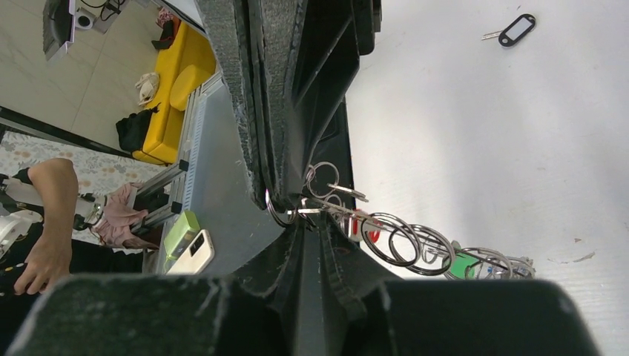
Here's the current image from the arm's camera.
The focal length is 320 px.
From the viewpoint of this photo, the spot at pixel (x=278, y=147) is 0.108m away.
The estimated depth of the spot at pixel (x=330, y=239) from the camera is 0.107m.
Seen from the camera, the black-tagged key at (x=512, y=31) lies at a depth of 0.398m.
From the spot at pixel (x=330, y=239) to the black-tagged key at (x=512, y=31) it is 0.431m.
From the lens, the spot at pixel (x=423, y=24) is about 0.507m away.
